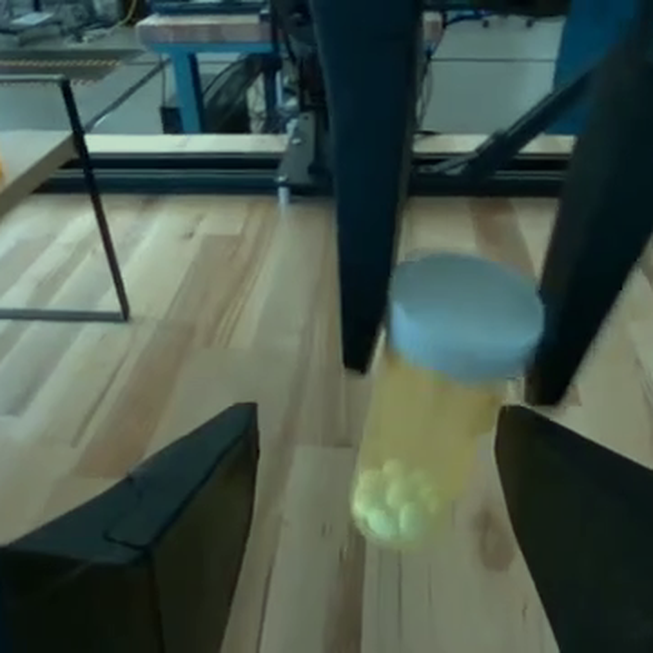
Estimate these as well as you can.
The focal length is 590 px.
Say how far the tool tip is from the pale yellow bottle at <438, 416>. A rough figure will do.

roughly 1 centimeter

